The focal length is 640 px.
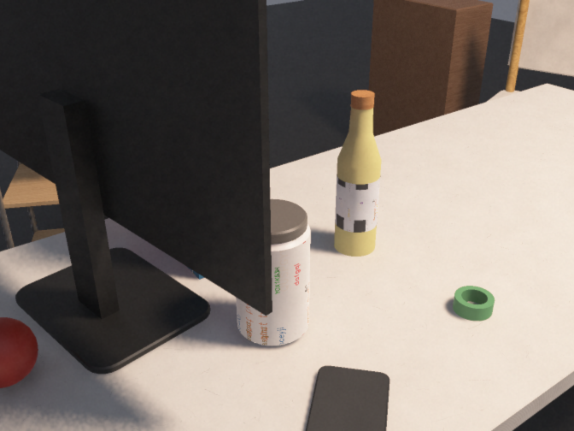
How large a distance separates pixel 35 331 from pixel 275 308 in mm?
299

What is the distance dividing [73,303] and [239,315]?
22.1cm

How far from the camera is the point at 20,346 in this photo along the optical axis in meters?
0.66

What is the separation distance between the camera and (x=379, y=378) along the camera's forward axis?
685mm

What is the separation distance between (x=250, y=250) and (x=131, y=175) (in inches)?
7.06

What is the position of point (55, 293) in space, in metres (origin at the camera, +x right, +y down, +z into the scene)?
(-0.299, 0.101, 0.819)

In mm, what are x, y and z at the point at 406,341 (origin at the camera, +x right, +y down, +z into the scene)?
(140, 148, 750)

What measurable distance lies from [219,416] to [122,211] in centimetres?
23.9

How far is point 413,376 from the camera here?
0.70 m

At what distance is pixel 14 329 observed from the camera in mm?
670

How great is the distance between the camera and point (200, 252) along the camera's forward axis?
0.60 metres

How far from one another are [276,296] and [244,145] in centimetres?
25.0

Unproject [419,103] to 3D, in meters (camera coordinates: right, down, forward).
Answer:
(0.515, -0.432, 2.474)

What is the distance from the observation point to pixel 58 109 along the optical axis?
0.65 metres

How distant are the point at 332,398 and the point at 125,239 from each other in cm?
44.5

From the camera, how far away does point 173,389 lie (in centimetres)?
68.3

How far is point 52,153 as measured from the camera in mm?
702

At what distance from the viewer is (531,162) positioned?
3.932 ft
